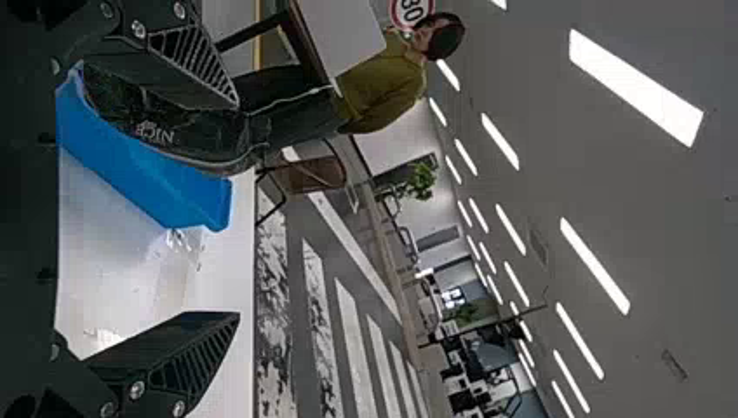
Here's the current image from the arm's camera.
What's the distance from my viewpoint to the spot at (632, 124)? 2.78 m
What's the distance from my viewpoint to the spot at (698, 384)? 3.19 m
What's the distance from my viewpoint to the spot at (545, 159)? 4.56 m
